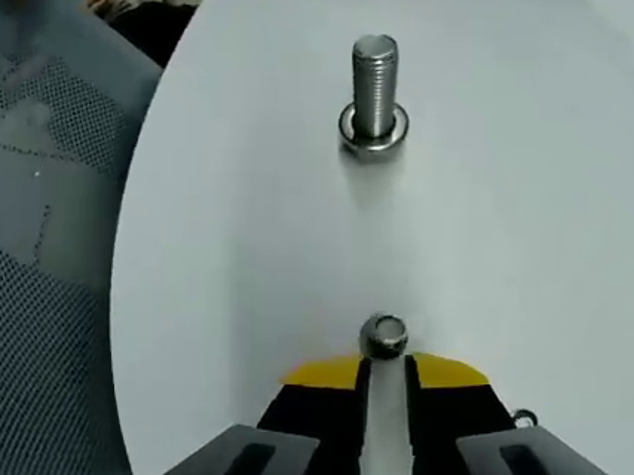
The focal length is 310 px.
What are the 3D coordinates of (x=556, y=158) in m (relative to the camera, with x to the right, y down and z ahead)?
(0.150, -0.050, 0.153)

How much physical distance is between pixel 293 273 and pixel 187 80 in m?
0.183

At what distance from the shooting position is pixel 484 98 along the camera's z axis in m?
0.174

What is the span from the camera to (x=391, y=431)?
121 millimetres

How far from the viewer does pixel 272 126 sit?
0.185m

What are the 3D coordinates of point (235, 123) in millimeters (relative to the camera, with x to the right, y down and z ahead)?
(-55, -72, 191)

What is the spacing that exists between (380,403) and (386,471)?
3.6 centimetres

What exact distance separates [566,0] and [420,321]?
45.6 centimetres

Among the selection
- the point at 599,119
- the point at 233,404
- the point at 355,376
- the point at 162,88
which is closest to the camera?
the point at 355,376

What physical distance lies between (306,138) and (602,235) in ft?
0.631

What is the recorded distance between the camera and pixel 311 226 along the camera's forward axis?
15.9cm

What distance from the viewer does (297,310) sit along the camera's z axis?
0.146 meters

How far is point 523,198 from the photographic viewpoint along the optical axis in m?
0.148

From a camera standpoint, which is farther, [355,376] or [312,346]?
[312,346]

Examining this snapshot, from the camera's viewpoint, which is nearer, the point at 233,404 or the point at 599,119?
the point at 233,404

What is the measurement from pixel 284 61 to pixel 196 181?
111mm

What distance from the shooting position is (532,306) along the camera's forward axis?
0.128 metres

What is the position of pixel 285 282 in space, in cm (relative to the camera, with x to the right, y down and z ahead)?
(-1.5, 2.2, 15.1)

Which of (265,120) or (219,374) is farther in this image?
(265,120)

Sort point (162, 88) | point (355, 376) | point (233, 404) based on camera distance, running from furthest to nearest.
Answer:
point (162, 88)
point (233, 404)
point (355, 376)

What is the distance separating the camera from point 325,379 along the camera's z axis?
3.48 inches

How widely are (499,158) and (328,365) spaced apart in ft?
0.491

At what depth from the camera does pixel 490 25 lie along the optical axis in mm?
204
